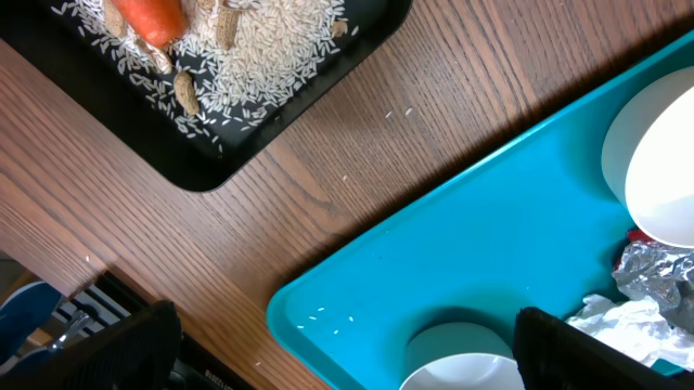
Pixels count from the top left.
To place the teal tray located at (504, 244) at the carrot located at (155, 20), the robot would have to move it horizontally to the left in the image.
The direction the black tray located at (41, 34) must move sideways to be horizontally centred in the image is right.
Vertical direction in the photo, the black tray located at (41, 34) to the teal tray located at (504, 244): down.
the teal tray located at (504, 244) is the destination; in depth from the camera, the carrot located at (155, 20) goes farther
